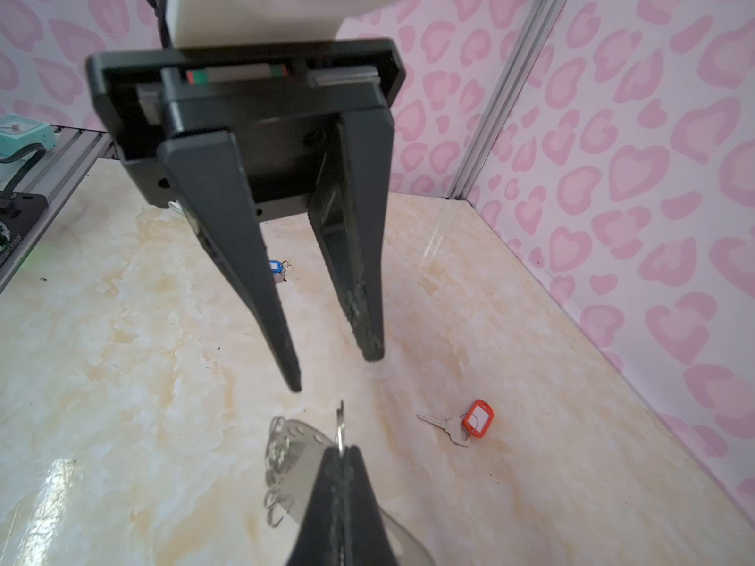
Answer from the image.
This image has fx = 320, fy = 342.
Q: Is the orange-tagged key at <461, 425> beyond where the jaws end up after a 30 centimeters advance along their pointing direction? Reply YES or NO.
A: NO
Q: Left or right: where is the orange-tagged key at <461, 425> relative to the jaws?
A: The orange-tagged key at <461, 425>? right.
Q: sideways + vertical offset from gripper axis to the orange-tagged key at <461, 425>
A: Move 12.3 centimeters right and 17.1 centimeters down.
